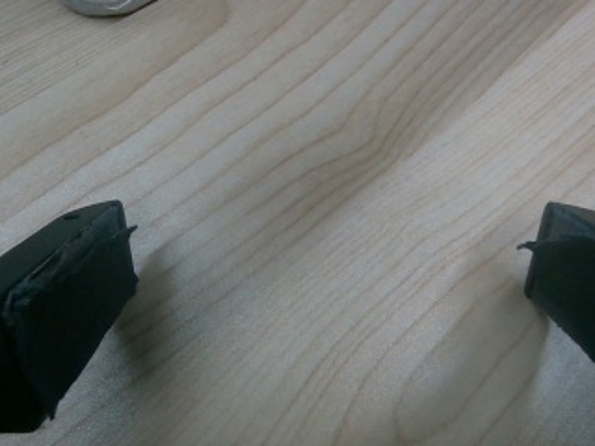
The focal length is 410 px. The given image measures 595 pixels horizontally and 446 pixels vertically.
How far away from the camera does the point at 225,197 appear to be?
108 millimetres

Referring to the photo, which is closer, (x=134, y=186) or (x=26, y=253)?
(x=26, y=253)

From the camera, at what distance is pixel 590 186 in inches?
4.30

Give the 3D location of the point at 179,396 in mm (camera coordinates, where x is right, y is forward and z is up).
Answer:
(-26, 90, -39)

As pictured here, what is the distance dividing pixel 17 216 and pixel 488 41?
149mm

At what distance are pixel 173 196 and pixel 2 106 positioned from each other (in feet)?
0.206

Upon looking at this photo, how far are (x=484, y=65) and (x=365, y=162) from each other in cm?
5.3

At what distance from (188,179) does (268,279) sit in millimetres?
36

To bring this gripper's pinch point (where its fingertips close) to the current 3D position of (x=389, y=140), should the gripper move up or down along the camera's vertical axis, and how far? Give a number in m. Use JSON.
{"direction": "up", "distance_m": 0.031}

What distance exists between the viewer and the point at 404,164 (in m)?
0.112

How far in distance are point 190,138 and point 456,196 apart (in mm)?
76

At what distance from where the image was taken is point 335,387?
90 mm

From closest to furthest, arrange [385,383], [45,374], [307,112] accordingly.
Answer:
[45,374], [385,383], [307,112]

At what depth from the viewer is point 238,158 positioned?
0.370ft

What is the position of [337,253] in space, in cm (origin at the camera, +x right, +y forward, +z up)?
(1.0, 10.2, -0.8)

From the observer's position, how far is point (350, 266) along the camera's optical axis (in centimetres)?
10.1

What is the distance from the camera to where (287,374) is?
91 mm

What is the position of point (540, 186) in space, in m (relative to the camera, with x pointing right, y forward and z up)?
(0.066, 0.109, 0.010)

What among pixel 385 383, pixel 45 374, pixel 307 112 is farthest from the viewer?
pixel 307 112

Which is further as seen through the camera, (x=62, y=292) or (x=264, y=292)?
(x=264, y=292)

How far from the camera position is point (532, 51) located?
127 mm

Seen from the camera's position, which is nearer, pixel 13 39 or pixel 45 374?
pixel 45 374

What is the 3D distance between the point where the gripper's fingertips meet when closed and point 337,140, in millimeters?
31

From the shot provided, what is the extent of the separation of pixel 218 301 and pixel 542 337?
3.04 inches

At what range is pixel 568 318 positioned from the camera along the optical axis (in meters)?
0.076

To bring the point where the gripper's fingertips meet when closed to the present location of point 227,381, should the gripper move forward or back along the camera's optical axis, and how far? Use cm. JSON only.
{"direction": "back", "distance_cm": 2.3}

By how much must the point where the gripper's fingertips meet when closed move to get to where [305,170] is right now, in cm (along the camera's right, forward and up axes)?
(-0.8, -0.2, 2.2)
